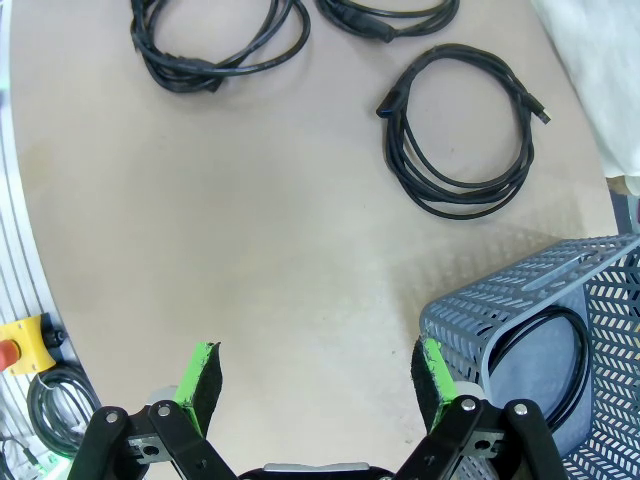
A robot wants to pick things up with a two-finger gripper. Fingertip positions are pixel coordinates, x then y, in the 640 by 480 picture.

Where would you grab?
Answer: [[489, 165], [512, 210]]

